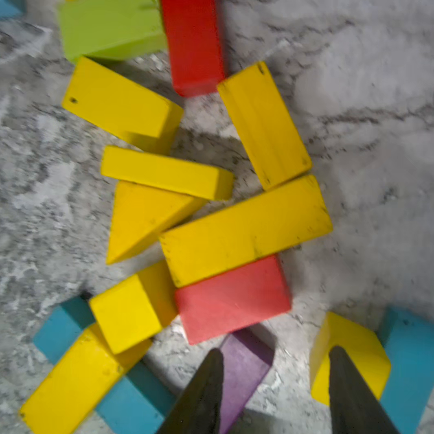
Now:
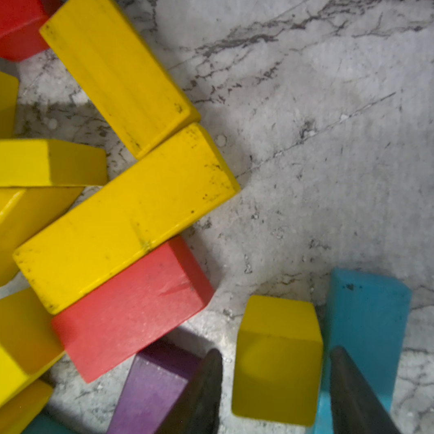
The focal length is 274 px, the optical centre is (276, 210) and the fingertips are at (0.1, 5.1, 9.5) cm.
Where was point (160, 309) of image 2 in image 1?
[256, 303]
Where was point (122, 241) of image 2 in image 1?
[241, 247]
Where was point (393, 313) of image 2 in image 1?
[433, 351]
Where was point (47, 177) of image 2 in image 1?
[212, 193]
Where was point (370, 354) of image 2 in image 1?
[408, 380]
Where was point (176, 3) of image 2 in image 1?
[310, 82]
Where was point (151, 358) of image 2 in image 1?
[240, 339]
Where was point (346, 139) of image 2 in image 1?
[419, 208]
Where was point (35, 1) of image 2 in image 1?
[219, 66]
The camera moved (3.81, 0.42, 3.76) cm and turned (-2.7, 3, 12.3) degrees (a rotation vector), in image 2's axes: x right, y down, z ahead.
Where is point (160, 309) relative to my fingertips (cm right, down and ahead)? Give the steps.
Same point in image 1: (256, 303)
Lens distortion: small
Corrected for the turn = (256, 303) rotated by (2.7, -3, -12.3) degrees = (261, 293)
Parallax in x = 261 - 160 = 101 px
Pixels from centre = 261 - 276 = -15 px
Depth = (focal length × move right - pixels from centre × move ahead) / parallax = (274 × 3.81 - (-15) × 3.76) / 101 = (1043.94 - (-56.4)) / 101 = 1100.34 / 101 = 10.9 cm
Right of the camera ≈ -4.6 cm
Down from the camera ≈ 3.7 cm
Offset = (right, down, depth) - fingertips = (-4.6, 3.7, 10.9) - (0.1, 5.1, 9.5) = (-4.7, -1.4, 1.4) cm
Between the fingers? no
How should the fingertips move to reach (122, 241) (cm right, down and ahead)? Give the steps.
Same point in image 1: (241, 247)
Lens distortion: small
Corrected for the turn = (241, 247) rotated by (2.7, -3, -12.3) degrees = (234, 242)
Parallax in x = 234 - 122 = 112 px
Pixels from centre = 234 - 276 = -42 px
Depth = (focal length × move right - pixels from centre × move ahead) / parallax = (274 × 3.81 - (-42) × 3.76) / 112 = (1043.94 - (-157.92)) / 112 = 1201.86 / 112 = 10.7 cm
Right of the camera = (x - centre x) × depth / focal length = (122 - 276) × 10.7 / 274 = -6.0 cm
Down from the camera = (y - centre y) × depth / focal length = (241 - 210) × 10.7 / 274 = 1.2 cm
Offset = (right, down, depth) - fingertips = (-6.0, 1.2, 10.7) - (0.1, 5.1, 9.5) = (-6.1, -3.9, 1.2) cm
Between the fingers? no
